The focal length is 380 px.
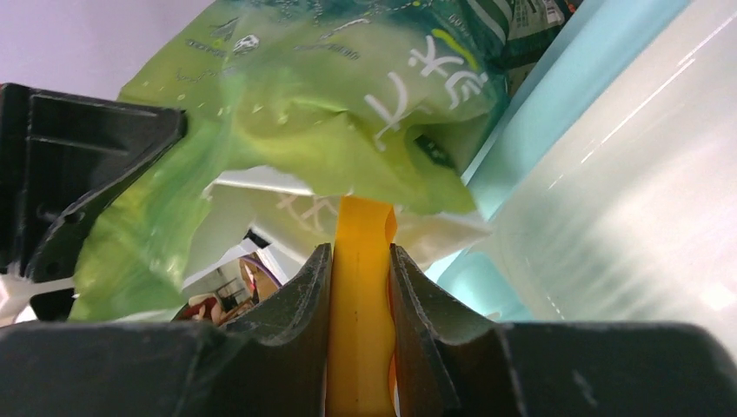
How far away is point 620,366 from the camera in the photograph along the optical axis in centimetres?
3.2

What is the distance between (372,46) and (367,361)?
110 millimetres

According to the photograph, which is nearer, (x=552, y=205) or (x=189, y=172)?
(x=189, y=172)

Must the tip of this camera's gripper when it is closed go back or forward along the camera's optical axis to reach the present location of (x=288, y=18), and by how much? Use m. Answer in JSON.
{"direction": "forward", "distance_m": 0.026}

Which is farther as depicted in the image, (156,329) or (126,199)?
(126,199)

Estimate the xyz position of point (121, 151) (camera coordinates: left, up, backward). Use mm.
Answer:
(126, 30, -190)

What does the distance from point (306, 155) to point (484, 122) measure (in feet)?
0.234

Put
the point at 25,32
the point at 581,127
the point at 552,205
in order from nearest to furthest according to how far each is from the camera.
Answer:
the point at 581,127 → the point at 552,205 → the point at 25,32

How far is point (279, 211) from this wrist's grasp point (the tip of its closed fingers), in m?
0.046

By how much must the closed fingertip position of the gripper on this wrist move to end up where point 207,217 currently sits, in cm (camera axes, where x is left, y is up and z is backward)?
(6.3, 1.4, -0.3)

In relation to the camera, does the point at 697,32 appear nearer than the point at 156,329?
No

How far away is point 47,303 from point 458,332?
10.01 inches

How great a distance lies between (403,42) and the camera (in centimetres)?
14.1

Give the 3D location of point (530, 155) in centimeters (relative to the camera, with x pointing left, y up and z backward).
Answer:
(-5.9, 1.9, -13.5)

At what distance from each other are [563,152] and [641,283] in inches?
4.20

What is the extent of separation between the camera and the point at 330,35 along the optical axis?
149mm

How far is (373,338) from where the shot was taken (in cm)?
10.1

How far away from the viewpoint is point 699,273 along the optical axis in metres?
0.228

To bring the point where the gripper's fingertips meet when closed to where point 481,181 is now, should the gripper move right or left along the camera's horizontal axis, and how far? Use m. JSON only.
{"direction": "right", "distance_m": 0.053}

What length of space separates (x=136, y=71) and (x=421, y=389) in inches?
27.54

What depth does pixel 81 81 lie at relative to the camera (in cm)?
56.0

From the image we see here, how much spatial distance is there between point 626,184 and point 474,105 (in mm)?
168

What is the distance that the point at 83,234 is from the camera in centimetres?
20.2

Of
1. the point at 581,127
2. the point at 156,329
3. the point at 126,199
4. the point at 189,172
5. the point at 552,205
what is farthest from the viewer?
the point at 552,205

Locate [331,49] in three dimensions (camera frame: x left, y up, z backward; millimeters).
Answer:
(14, 61, -142)

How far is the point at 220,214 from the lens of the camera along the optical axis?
156 millimetres

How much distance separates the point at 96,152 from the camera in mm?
194
